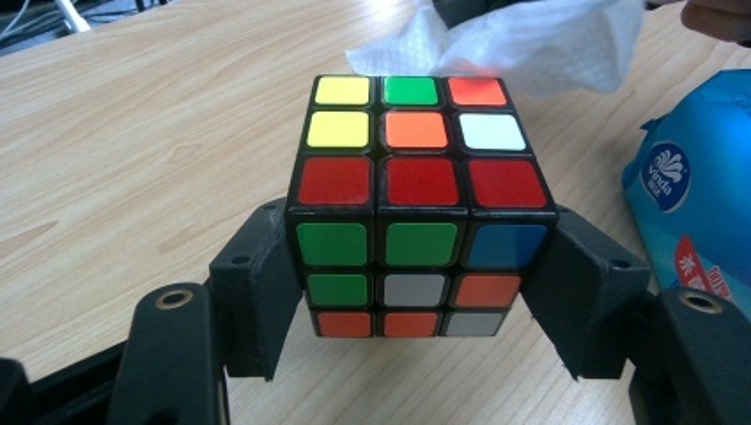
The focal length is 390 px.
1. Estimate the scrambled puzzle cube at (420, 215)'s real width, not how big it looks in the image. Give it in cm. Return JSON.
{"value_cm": 5.0}
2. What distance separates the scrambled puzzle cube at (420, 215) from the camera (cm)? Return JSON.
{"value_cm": 7.2}
